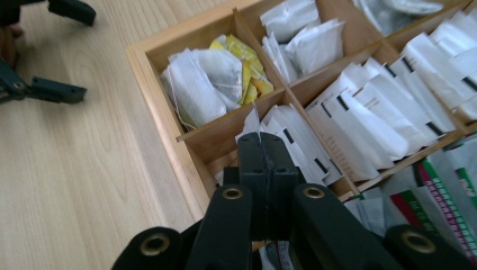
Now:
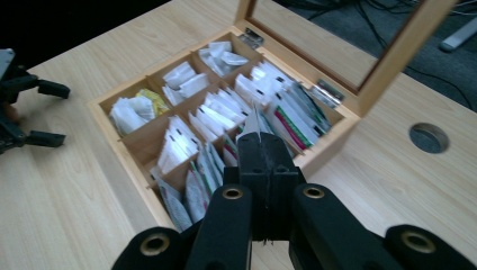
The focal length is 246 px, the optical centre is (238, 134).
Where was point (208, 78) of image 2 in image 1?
[343, 31]
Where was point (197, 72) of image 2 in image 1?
[321, 15]
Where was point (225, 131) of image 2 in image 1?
[395, 161]
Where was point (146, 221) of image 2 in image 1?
hidden
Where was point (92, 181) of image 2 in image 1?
[126, 170]
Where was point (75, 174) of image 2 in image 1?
[103, 153]
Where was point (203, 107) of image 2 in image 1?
[344, 96]
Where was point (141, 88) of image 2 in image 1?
[221, 32]
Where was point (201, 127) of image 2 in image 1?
[342, 141]
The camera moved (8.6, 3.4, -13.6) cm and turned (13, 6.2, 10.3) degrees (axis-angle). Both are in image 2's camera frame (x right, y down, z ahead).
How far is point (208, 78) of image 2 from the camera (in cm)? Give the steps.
Same point in image 1: (343, 31)
Lens distortion: small
Corrected for the turn = (343, 31) rotated by (-13, -6.2, -10.3) degrees = (294, 81)
Shift in x = 294 - 208 = 86 px
Pixels from centre = 294 - 238 = 56 px
Depth = (focal length · move right - pixels from centre · move ahead) / shift = (246 · 8.6 - 56 · (-13.6)) / 86 = (2115.6 - (-761.6)) / 86 = 2877.2 / 86 = 33.5 cm
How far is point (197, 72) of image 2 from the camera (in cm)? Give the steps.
Same point in image 1: (321, 15)
Lens distortion: small
Corrected for the turn = (321, 15) rotated by (-13, -6.2, -10.3) degrees = (272, 71)
Shift in x = 272 - 197 = 75 px
Pixels from centre = 272 - 238 = 34 px
Depth = (focal length · move right - pixels from centre · move ahead) / shift = (246 · 8.6 - 34 · (-13.6)) / 75 = (2115.6 - (-462.4)) / 75 = 2578 / 75 = 34.4 cm
